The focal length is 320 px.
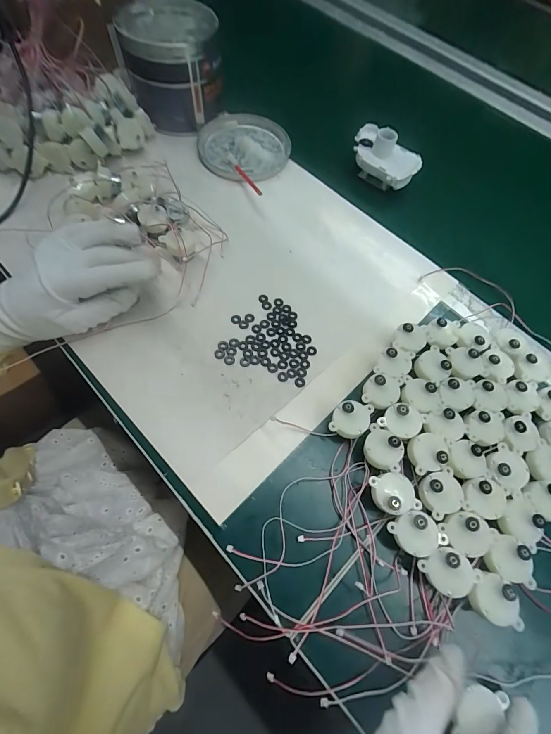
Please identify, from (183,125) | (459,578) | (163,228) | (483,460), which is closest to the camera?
(459,578)

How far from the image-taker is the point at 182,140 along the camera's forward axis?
0.46 meters

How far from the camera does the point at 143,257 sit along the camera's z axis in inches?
12.43

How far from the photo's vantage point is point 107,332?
0.33 m

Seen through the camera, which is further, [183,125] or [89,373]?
[183,125]

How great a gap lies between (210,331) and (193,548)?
0.27 m

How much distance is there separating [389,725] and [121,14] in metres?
0.75

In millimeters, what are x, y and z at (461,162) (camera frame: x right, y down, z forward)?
(387, -426, 670)

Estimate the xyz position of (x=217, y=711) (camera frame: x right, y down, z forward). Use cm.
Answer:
(-12.0, 72.1, 68.1)

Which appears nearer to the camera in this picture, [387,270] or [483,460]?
[483,460]

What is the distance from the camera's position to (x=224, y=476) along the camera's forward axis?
0.28m

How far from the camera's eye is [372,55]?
0.65 meters

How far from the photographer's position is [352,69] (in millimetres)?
675

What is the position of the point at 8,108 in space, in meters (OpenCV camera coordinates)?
(-0.328, -0.317, 0.400)

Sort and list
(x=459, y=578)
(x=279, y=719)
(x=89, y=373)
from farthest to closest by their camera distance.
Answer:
(x=279, y=719) > (x=89, y=373) > (x=459, y=578)

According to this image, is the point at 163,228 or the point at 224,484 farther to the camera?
the point at 163,228

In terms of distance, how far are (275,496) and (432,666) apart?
0.508 feet

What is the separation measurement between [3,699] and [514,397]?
0.42m

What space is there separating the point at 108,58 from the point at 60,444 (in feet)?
1.73

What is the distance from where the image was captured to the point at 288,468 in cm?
29.3

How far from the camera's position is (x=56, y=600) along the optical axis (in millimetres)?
235

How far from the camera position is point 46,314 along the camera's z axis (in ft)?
0.95

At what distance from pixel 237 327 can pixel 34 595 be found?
0.865 feet
